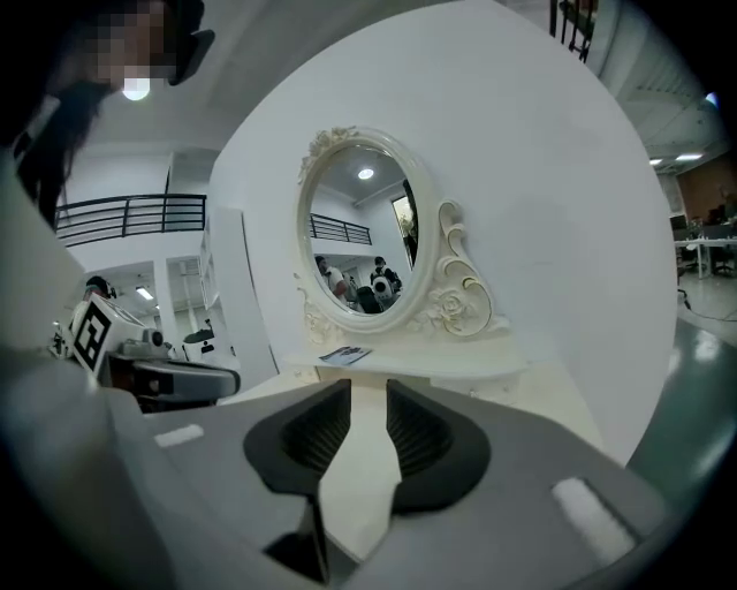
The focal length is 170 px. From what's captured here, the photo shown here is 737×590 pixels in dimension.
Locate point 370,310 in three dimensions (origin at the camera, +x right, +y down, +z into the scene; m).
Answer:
(0.002, 0.048, 0.540)

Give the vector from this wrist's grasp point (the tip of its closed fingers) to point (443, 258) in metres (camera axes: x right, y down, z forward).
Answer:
(0.172, -0.135, 0.258)

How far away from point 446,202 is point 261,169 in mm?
1132

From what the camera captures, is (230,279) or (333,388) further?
(230,279)

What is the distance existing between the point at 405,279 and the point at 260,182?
1.088m

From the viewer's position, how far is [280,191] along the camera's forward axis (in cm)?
73.4

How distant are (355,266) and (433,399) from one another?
0.509 metres

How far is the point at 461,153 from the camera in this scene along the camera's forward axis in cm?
30.5

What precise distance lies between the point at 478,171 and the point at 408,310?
37.0 cm

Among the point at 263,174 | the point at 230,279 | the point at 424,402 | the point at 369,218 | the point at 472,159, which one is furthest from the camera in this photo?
the point at 230,279

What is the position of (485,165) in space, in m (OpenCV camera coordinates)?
(0.255, -0.286, 0.286)

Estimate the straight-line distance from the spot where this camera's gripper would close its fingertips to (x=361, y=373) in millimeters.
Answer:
471

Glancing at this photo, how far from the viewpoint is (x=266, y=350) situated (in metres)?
1.102

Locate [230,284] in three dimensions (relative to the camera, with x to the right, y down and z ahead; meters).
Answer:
(-0.946, -0.076, 0.996)

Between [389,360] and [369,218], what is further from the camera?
[369,218]

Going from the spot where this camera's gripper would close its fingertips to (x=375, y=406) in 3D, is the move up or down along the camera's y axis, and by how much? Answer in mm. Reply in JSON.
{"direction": "down", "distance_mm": 212}

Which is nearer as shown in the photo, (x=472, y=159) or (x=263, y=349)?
(x=472, y=159)

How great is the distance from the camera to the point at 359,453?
0.800 ft

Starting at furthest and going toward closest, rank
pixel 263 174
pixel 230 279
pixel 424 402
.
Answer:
1. pixel 230 279
2. pixel 263 174
3. pixel 424 402

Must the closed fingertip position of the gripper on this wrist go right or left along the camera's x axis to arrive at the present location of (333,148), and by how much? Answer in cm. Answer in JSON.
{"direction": "left", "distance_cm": 11.3}

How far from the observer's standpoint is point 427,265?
0.382 meters

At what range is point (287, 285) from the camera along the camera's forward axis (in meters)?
0.828

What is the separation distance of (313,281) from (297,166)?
1.721 ft

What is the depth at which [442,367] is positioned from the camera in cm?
31.1

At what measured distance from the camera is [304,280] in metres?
0.643

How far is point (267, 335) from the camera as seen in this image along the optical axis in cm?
112.8

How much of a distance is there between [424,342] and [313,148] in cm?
72.7
